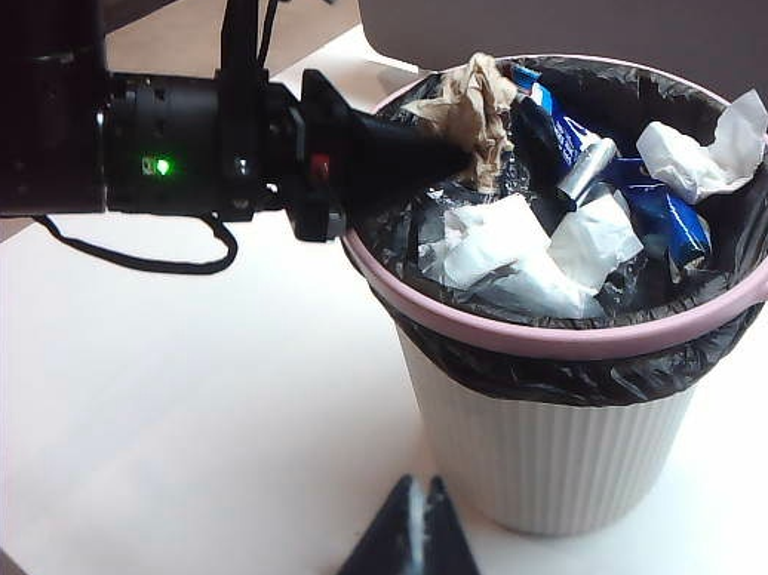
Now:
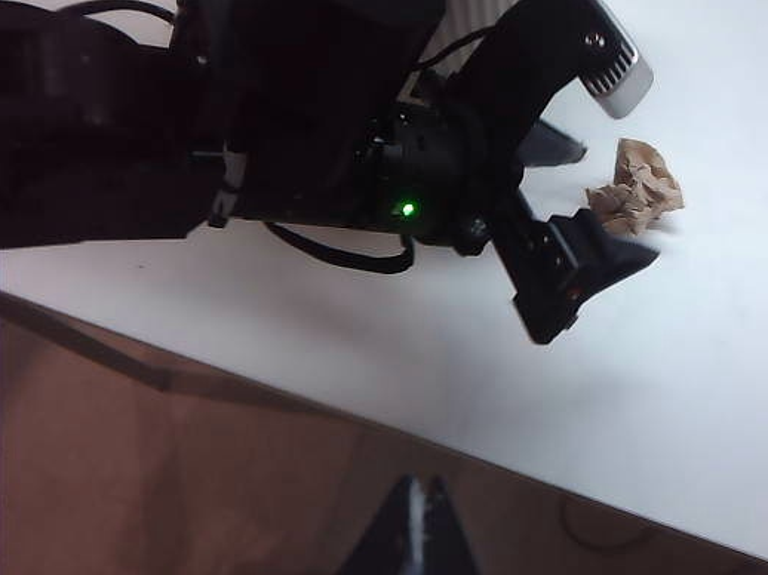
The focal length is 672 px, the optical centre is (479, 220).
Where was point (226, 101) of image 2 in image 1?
moved
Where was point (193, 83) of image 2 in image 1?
moved
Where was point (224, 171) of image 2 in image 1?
moved
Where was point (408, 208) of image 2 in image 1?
moved
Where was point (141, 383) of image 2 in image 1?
out of view
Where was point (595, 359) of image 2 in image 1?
out of view
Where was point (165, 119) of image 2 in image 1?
moved
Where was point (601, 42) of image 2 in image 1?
moved
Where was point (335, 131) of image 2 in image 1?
moved
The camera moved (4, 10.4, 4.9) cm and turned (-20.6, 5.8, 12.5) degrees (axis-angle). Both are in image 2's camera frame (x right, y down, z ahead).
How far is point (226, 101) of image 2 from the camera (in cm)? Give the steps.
In image 1: it moved, so can't triangulate
Depth: about 20.8 cm
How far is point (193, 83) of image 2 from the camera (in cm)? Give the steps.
In image 1: it moved, so can't triangulate
Depth: about 21.1 cm
